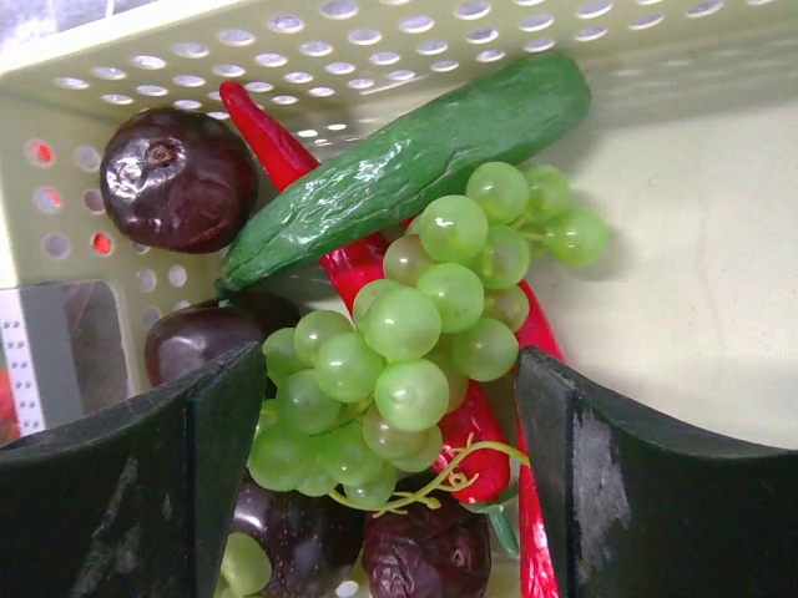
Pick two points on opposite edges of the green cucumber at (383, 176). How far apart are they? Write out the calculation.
Actual span ≈ 13.2 cm
Edges: (227, 254), (583, 78)
Span in pixels = sqrt((583 - 227)^2 + (254 - 78)^2) = 397 px
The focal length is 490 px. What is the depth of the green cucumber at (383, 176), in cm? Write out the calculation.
Distance = focal length * actual span / span in pixels = 490 * 13.2 / 397 = 16.3 cm
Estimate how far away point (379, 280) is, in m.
0.138
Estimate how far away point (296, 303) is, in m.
0.204
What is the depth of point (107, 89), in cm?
15.2
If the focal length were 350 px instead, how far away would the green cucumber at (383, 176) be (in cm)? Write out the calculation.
Distance = focal length * actual span / span in pixels = 350 * 13.2 / 397 = 11.6 cm
